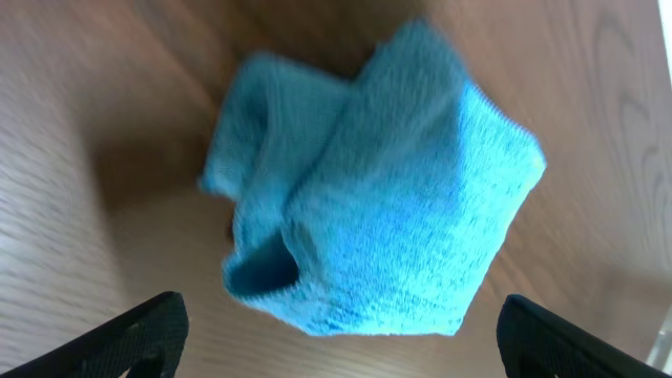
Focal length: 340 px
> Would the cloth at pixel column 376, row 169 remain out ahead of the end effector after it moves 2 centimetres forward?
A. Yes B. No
A
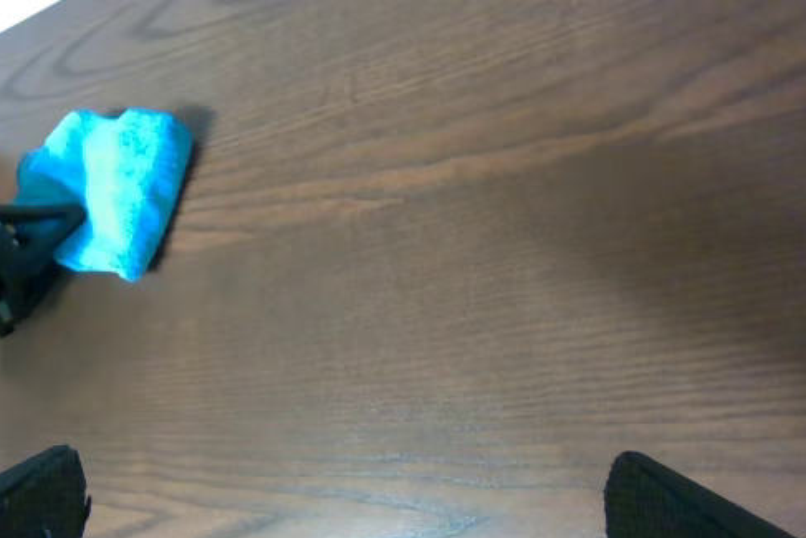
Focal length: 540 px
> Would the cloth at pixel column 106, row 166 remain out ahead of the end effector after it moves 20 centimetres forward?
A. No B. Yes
B
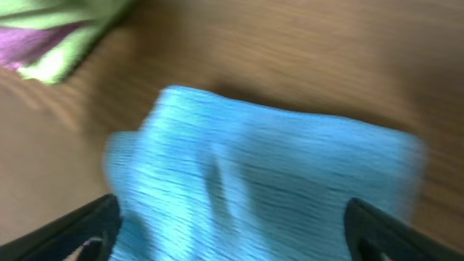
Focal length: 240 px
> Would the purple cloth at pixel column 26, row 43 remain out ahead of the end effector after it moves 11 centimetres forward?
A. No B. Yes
B
